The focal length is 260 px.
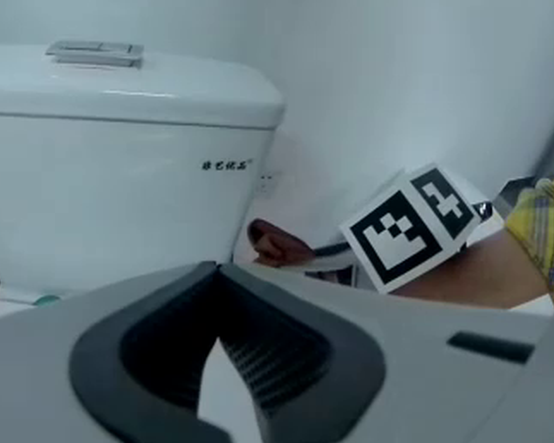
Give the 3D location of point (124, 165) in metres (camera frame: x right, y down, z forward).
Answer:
(-0.128, -0.042, 0.190)

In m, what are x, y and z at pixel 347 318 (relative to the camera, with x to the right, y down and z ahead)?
(0.021, 0.029, 0.081)

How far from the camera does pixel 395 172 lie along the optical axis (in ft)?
2.350

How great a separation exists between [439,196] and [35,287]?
1.593 ft

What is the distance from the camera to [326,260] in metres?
0.264

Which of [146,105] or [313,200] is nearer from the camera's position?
[146,105]

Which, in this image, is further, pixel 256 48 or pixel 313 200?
pixel 313 200

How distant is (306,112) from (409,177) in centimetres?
33.0

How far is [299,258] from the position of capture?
0.318 m

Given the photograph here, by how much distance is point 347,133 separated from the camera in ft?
1.788

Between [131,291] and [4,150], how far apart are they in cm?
19.4

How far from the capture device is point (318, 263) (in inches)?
10.73

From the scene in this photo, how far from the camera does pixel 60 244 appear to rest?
238mm

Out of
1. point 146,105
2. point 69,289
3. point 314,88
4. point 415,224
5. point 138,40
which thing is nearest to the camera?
point 146,105

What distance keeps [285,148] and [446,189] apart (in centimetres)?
35.9

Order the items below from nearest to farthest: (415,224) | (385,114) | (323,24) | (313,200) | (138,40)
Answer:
(415,224)
(138,40)
(323,24)
(385,114)
(313,200)

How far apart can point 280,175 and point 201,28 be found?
34.6 centimetres

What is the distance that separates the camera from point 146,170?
0.202 m

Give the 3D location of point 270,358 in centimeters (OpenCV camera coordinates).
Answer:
(-0.1, 4.8, 9.3)

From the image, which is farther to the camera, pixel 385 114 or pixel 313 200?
pixel 313 200

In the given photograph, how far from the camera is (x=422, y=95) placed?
1.820 feet

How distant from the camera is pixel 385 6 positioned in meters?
0.359

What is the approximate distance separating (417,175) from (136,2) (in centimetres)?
38.4
